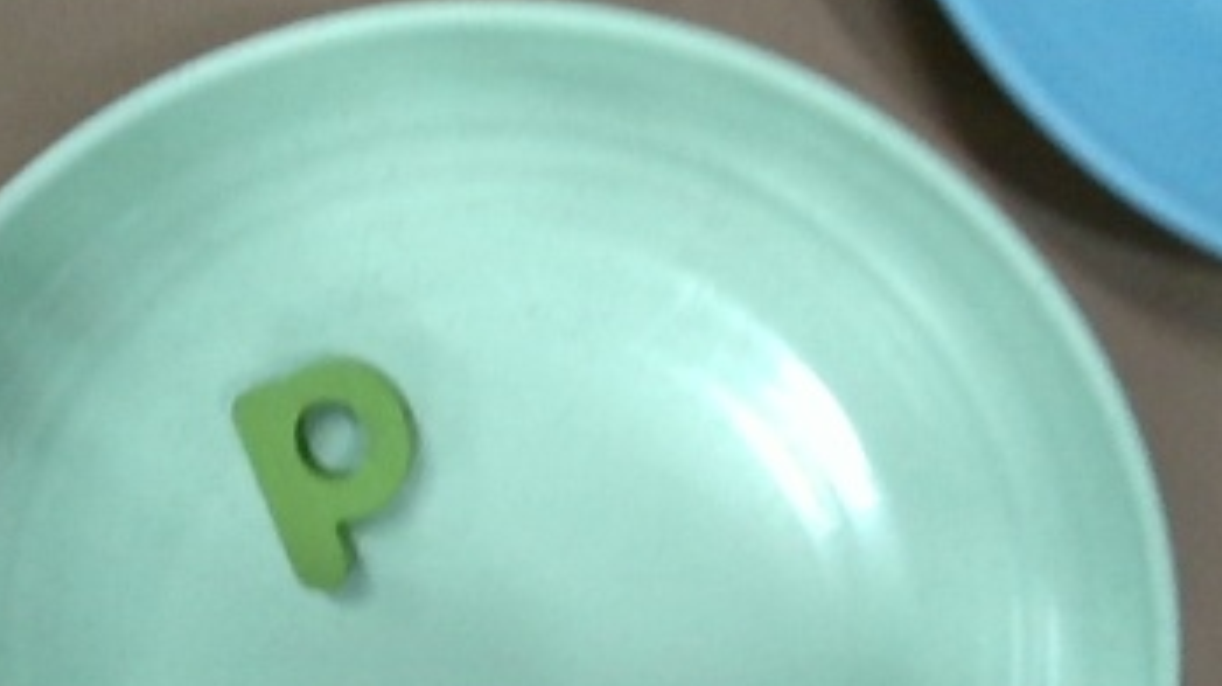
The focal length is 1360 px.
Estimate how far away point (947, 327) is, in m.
0.191
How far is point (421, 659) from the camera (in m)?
0.211
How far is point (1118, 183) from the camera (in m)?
0.181
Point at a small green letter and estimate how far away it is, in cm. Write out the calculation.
Position in the image: (316, 502)
Edges: (264, 499), (414, 440)
Apparent span = √((414 − 264)² + (499 − 440)²) = 161 px
Actual span ≈ 2.4 cm
Depth = focal length × actual span / apparent span = 1360 × 2.4 / 161 = 20.3 cm
